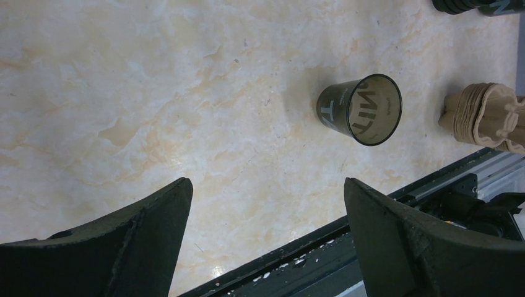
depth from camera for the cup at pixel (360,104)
401 millimetres.
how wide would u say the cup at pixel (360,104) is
103 millimetres.
